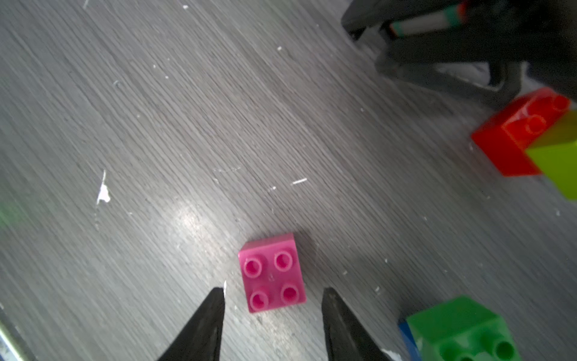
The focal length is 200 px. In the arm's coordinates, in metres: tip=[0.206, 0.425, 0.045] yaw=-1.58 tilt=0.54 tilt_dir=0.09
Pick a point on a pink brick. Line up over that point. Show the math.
Pink brick: pixel (271, 271)
Where the gripper would land: (282, 289)
Gap right in the picture: about -0.006 m
Gap up in the picture: about 0.008 m
Picture right, in the arm's axes = (cos(yaw), sin(yaw)) = (cos(-1.58), sin(-1.58)) = (-0.009, -1.000)
Picture up, in the arm's axes = (-sin(yaw), cos(yaw)) = (1.000, -0.009)
Move = gap right * picture right + gap up * picture up = -0.006 * (-0.009, -1.000) + 0.008 * (1.000, -0.009) = (0.008, 0.006) m
New position = tip + move = (0.206, 0.425) + (0.008, 0.006) = (0.214, 0.431) m
Distance to move = sqrt(0.008^2 + 0.006^2) = 0.010 m
Lined up before the move (within 0.02 m)? 0.010 < 0.02, so yes
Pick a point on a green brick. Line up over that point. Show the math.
Green brick: pixel (459, 328)
Where the gripper would land: (282, 289)
Gap right in the picture: about 0.076 m
Gap up in the picture: about -0.007 m
Picture right, in the arm's axes = (cos(yaw), sin(yaw)) = (cos(-1.58), sin(-1.58)) = (-0.009, -1.000)
Picture up, in the arm's axes = (-sin(yaw), cos(yaw)) = (1.000, -0.009)
Move = gap right * picture right + gap up * picture up = 0.076 * (-0.009, -1.000) + (-0.007) * (1.000, -0.009) = (-0.008, -0.076) m
New position = tip + move = (0.206, 0.425) + (-0.008, -0.076) = (0.198, 0.349) m
Distance to move = sqrt((-0.008)^2 + (-0.076)^2) = 0.076 m
Lined up before the move (within 0.02 m)? 0.076 >= 0.02, so no
